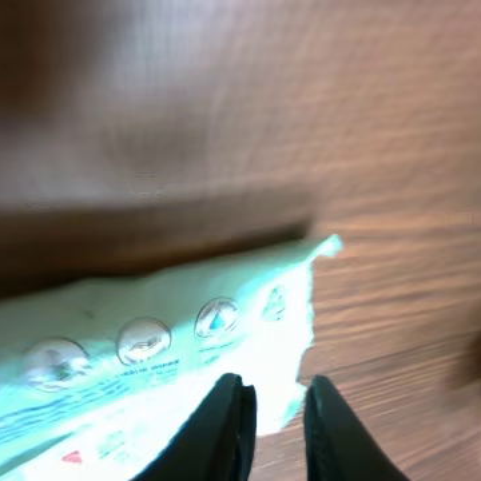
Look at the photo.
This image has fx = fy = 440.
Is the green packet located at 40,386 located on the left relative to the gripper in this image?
Yes
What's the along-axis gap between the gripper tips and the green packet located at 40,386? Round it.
0.01 meters
